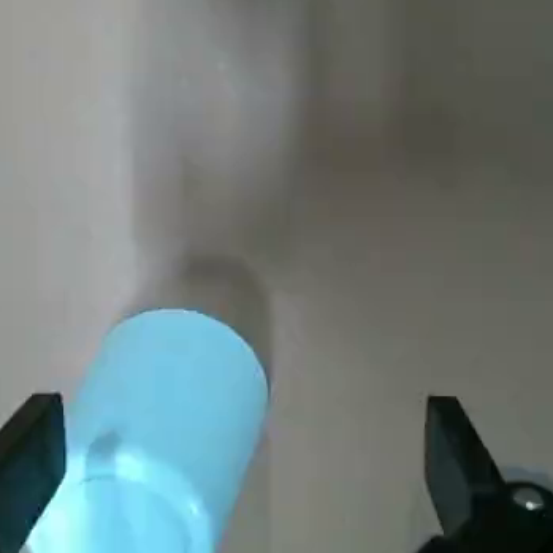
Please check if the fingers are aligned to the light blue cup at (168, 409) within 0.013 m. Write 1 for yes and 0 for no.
0
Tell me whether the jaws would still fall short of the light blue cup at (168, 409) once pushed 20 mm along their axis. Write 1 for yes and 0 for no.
1
